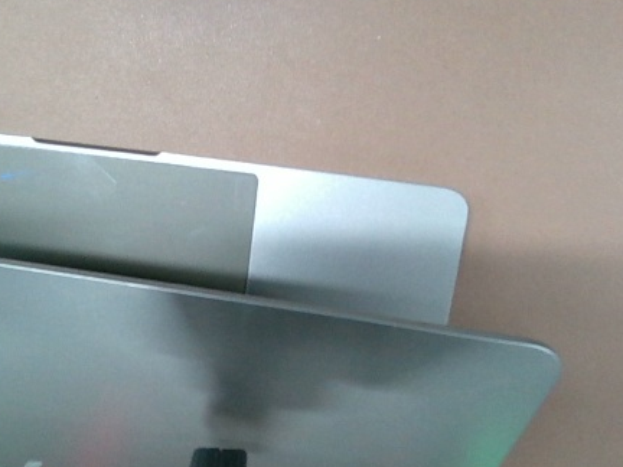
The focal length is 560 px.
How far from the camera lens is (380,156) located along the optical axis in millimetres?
235

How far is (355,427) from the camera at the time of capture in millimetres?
165

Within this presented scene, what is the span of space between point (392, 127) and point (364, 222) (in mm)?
40

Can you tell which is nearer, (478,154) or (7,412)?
(7,412)

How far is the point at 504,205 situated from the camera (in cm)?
23.8

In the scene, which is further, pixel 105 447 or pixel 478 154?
pixel 478 154

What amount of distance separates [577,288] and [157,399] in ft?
0.586

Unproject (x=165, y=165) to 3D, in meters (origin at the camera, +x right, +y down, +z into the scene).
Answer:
(-0.060, -0.028, 0.225)

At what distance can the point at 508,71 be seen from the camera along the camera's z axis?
0.232m

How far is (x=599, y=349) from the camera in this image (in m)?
0.246

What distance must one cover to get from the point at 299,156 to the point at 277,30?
0.163 ft

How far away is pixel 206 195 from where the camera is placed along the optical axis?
227mm

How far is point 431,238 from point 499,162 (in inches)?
1.64

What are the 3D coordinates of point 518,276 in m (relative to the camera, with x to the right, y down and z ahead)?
(0.086, 0.018, 0.242)

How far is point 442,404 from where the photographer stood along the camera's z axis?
160 mm

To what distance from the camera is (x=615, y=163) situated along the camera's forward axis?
0.237m

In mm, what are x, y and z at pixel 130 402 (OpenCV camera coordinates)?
(-56, 52, 165)

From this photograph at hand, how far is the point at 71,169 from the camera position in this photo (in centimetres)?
22.4

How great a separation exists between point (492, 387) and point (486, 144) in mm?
112

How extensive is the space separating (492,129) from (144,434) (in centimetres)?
17.6

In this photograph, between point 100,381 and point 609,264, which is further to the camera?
point 609,264
